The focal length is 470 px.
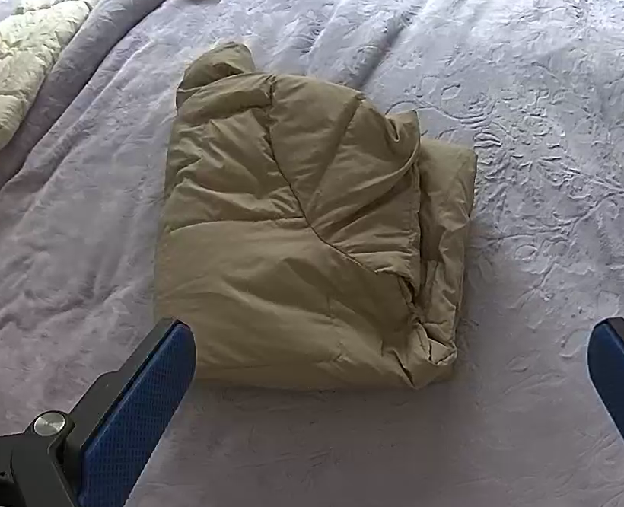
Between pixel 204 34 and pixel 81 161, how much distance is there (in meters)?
0.297

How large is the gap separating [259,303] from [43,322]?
0.360m

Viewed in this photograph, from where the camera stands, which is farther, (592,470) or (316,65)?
(316,65)

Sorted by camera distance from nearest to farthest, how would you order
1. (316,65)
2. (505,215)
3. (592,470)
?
(592,470), (505,215), (316,65)

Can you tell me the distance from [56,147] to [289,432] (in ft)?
1.897

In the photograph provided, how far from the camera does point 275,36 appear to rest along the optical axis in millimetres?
668

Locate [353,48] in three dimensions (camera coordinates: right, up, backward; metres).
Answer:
(0.052, 0.284, -0.608)

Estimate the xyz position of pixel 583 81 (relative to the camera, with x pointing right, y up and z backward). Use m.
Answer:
(0.347, 0.217, -0.501)

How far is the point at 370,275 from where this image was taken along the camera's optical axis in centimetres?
36.5

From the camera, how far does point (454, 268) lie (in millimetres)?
382

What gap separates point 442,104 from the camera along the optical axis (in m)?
0.536

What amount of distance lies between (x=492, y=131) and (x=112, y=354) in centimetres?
50.6

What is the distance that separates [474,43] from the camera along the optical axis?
0.569m

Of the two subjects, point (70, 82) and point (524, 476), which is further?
point (70, 82)

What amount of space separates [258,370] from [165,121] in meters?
0.433

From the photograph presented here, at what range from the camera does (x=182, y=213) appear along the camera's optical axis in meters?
0.421

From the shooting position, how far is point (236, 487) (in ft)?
1.294

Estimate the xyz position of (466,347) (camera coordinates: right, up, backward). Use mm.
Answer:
(138, -89, -406)

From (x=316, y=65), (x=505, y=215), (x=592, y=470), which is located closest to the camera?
(x=592, y=470)

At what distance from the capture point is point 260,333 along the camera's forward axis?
35.5 centimetres

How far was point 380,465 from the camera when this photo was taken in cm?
37.6

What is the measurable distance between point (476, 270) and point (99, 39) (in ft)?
2.428
